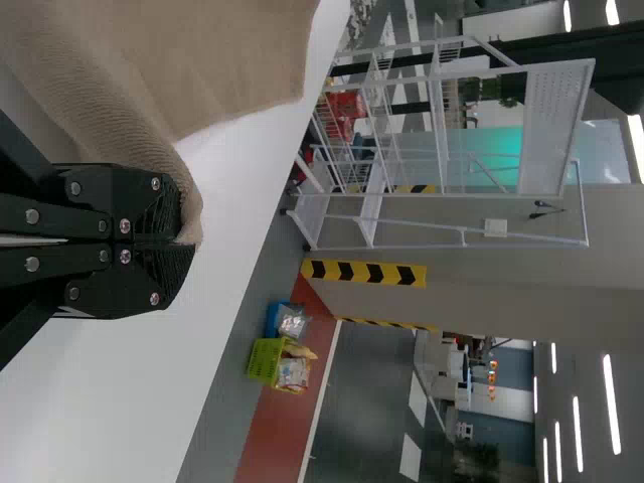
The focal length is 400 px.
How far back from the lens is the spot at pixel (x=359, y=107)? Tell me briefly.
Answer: Roughly 1.79 m.
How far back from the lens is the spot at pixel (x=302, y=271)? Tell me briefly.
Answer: Roughly 2.62 m.
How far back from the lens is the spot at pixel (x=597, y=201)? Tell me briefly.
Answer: Roughly 2.17 m.
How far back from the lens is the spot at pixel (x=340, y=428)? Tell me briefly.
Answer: Roughly 3.39 m.
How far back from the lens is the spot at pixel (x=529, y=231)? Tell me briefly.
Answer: Roughly 2.21 m.
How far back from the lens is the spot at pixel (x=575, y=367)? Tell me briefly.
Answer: Roughly 7.30 m.
